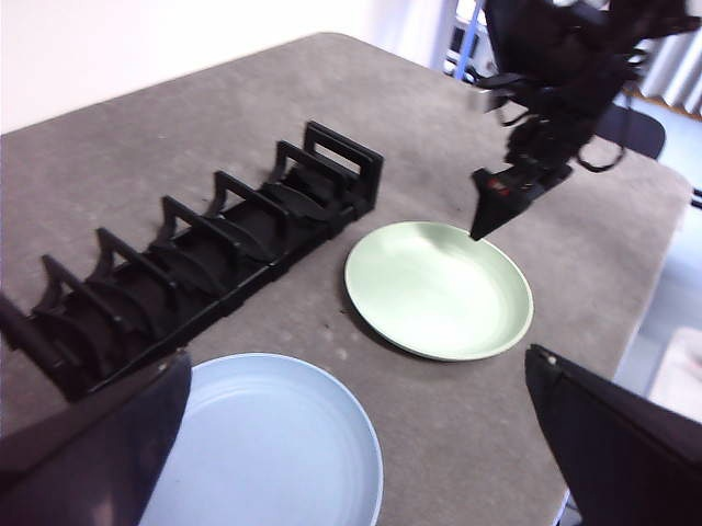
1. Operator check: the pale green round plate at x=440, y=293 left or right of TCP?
right
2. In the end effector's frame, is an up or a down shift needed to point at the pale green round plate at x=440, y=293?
down
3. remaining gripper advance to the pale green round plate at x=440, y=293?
38.5 cm
